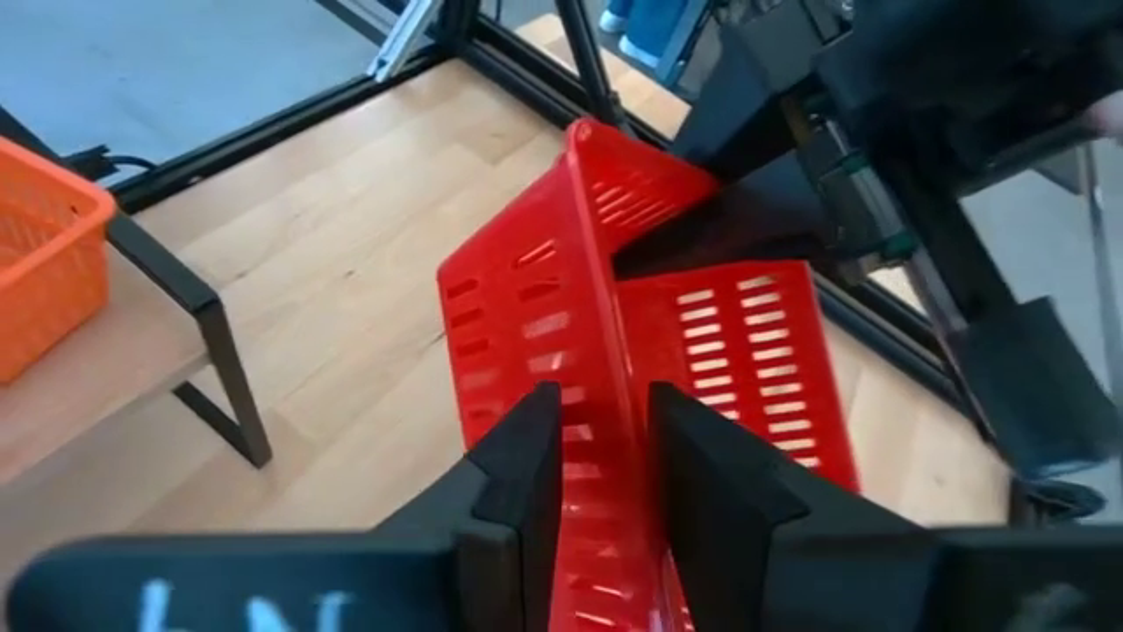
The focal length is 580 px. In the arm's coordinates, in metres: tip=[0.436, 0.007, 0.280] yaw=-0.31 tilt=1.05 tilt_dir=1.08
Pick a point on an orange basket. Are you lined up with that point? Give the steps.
Orange basket: at (57, 209)
Going straight down, the gripper lands at: (616, 413)
Error right in the picture ≈ -0.169 m
Error up in the picture ≈ 0.100 m
Picture right, in the arm's axes = (cos(yaw), sin(yaw)) = (cos(-0.31), sin(-0.31)) = (0.952, -0.305)
Picture up, in the arm's axes = (-sin(yaw), cos(yaw)) = (0.305, 0.952)
Move = error right · picture right + error up · picture up = -0.169 · (0.952, -0.305) + 0.100 · (0.305, 0.952) = (-0.130, 0.147) m
Target = tip + move = (0.436, 0.007) + (-0.130, 0.147) = (0.306, 0.154) m
Distance to move = √((-0.130)² + 0.147²) = 0.196 m
Lined up (within 0.02 m)? 0.196 ≥ 0.02, so no
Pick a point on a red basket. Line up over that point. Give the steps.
Red basket: at (711, 330)
Going straight down, the gripper lands at: (616, 413)
Error right in the picture ≈ 0.072 m
Error up in the picture ≈ 0.082 m
Picture right, in the arm's axes = (cos(yaw), sin(yaw)) = (cos(-0.31), sin(-0.31)) = (0.952, -0.305)
Picture up, in the arm's axes = (-sin(yaw), cos(yaw)) = (0.305, 0.952)
Move = error right · picture right + error up · picture up = 0.072 · (0.952, -0.305) + 0.082 · (0.305, 0.952) = (0.094, 0.056) m
Target = tip + move = (0.436, 0.007) + (0.094, 0.056) = (0.530, 0.063) m
Distance to move = √(0.094² + 0.056²) = 0.109 m
Lined up before moving (within 0.02 m)? 0.109 ≥ 0.02, so no
